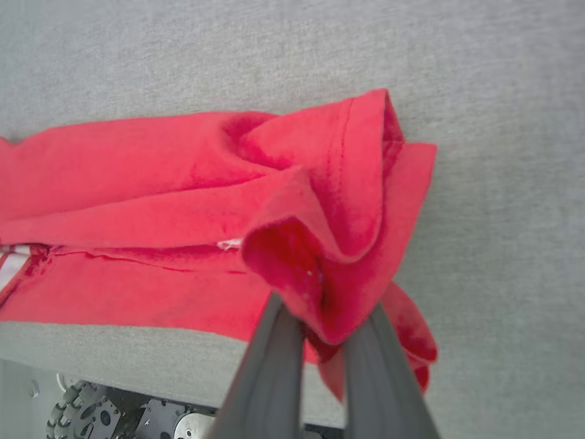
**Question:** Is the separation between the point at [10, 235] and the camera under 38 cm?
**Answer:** yes

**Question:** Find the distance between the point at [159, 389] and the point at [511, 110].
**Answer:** About 27.8 cm apart.

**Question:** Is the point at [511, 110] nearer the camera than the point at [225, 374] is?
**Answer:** yes

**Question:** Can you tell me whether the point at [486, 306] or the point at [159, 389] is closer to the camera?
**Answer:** The point at [486, 306], it seems.

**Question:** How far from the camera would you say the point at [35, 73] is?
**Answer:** 25.6 cm.

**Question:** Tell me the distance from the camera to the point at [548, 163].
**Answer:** Roughly 11.9 cm.

